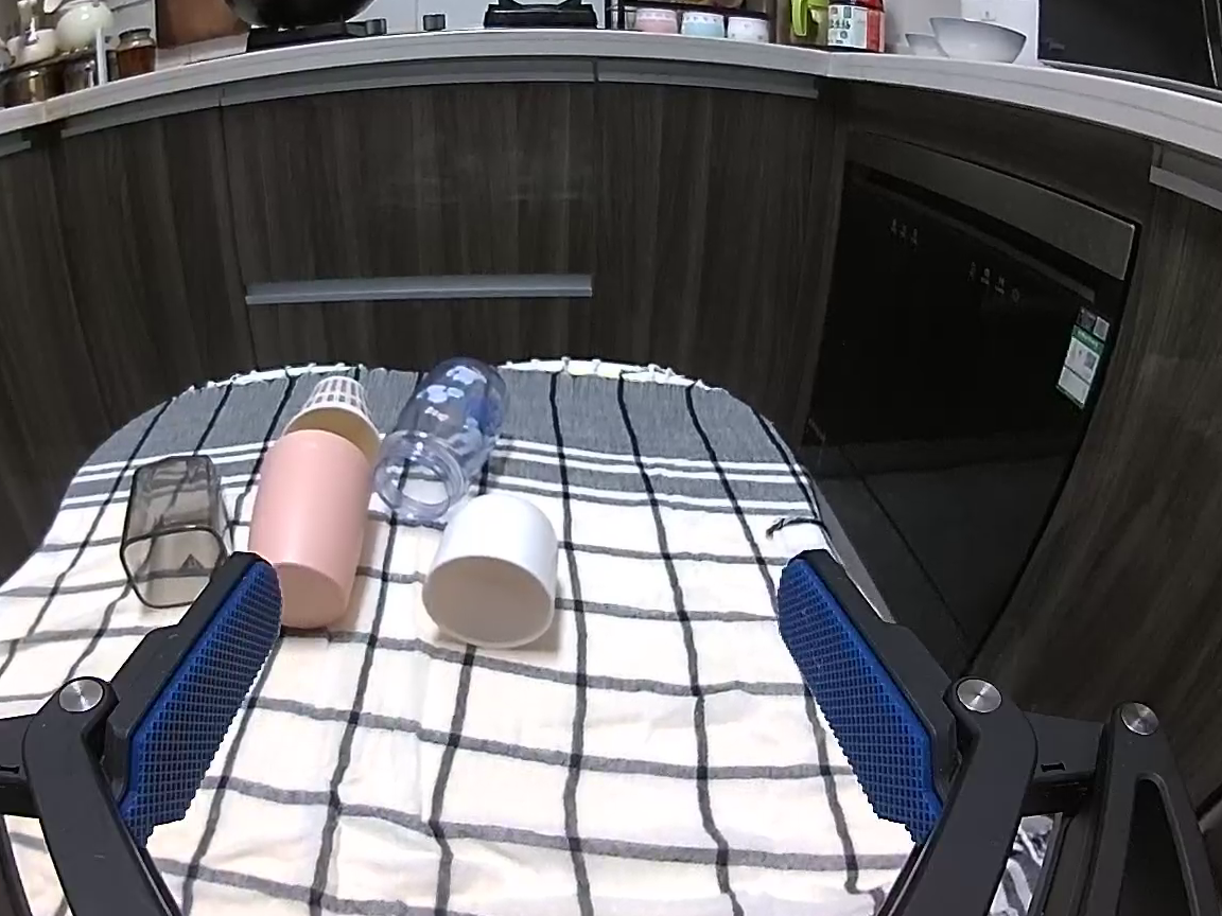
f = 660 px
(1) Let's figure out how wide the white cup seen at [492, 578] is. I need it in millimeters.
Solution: 62
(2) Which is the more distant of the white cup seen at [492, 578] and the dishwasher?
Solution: dishwasher
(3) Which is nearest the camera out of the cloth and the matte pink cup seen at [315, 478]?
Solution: cloth
